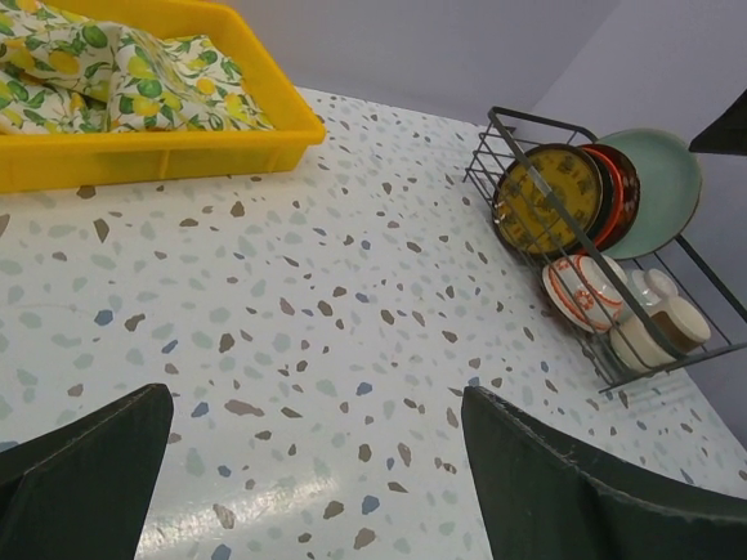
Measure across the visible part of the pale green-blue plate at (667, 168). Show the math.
True span ≈ 17.8 cm
Opposite edges: (649, 129), (654, 250)
Span in the image = sqrt((654 - 649)^2 + (250 - 129)^2) = 121 px
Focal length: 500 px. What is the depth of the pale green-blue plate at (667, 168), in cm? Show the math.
Depth = focal length * true span / span in the image = 500 * 17.8 / 121 = 73.6 cm
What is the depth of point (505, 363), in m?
0.559
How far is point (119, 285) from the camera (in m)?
0.404
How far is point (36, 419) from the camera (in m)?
0.322
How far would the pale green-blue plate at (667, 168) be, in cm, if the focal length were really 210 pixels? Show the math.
Depth = focal length * true span / span in the image = 210 * 17.8 / 121 = 30.9 cm
